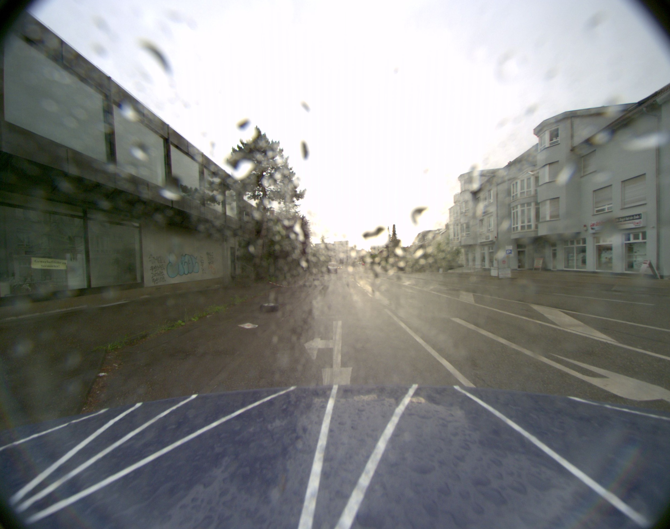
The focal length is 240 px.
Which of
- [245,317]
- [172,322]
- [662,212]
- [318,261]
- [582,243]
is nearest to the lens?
[172,322]

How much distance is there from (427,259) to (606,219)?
32.4 m

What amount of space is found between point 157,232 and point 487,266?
29872 millimetres

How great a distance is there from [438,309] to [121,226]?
12.2m

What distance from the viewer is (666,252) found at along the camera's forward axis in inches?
490

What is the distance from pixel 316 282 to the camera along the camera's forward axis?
21.7 meters

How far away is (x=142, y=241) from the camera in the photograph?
10.0 metres

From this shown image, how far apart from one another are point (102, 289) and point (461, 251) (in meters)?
41.7

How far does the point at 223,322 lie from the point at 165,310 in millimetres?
2787

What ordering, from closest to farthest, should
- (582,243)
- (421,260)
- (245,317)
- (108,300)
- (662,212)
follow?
(245,317) → (108,300) → (662,212) → (582,243) → (421,260)

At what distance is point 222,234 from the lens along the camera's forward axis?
15.1m

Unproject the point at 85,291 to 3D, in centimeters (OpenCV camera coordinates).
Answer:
(-820, 79, 768)

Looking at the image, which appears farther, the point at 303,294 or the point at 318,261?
the point at 318,261

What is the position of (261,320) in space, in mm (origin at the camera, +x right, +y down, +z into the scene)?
(-2269, 1617, 7188)

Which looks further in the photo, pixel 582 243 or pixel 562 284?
pixel 582 243

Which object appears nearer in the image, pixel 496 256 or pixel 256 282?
pixel 256 282

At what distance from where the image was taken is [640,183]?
13596mm

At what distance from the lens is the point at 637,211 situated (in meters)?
13.7

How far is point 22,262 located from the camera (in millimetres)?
7216

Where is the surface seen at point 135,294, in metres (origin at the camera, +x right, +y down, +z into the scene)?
(-8.22, 1.10, 9.63)

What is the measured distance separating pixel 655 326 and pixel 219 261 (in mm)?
19194

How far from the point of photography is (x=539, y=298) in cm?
954

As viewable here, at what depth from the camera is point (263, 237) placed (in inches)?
785
